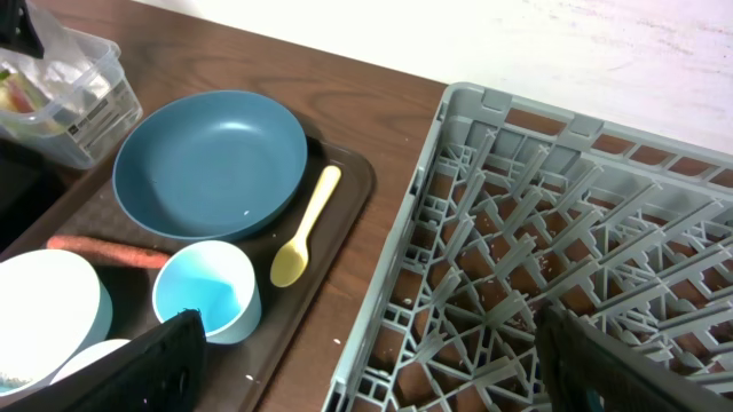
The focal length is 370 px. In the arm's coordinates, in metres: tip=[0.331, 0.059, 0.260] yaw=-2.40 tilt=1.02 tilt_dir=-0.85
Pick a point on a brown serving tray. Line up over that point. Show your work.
Brown serving tray: at (87, 215)
Going straight down, the gripper lands: below the image
Gap right in the image ≈ -0.299 m
Gap up in the image ≈ 0.191 m
Image right, in the arm's axes = (cos(yaw), sin(yaw)) = (cos(-2.40), sin(-2.40)) = (-0.737, -0.675)
Image up, in the arm's axes = (-sin(yaw), cos(yaw)) = (0.675, -0.737)
Move = gap right × image right + gap up × image up = -0.299 × (-0.737, -0.675) + 0.191 × (0.675, -0.737) = (0.349, 0.061) m
Target = tip + move = (0.331, 0.059) + (0.349, 0.061) = (0.680, 0.120) m
Distance to move = √(0.349² + 0.061²) = 0.354 m
Lined up already (within 0.02 m)? 0.354 ≥ 0.02, so no
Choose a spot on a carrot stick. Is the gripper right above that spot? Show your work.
Carrot stick: at (133, 256)
Going straight down, the gripper lands: below the image
Gap right in the image ≈ -0.220 m
Gap up in the image ≈ 0.134 m
Image right, in the arm's axes = (cos(yaw), sin(yaw)) = (cos(-2.40), sin(-2.40)) = (-0.737, -0.675)
Image up, in the arm's axes = (-sin(yaw), cos(yaw)) = (0.675, -0.737)
Move = gap right × image right + gap up × image up = -0.220 × (-0.737, -0.675) + 0.134 × (0.675, -0.737) = (0.253, 0.050) m
Target = tip + move = (0.331, 0.059) + (0.253, 0.050) = (0.584, 0.109) m
Distance to move = √(0.253² + 0.050²) = 0.258 m
Lined up (within 0.02 m)? 0.258 ≥ 0.02, so no
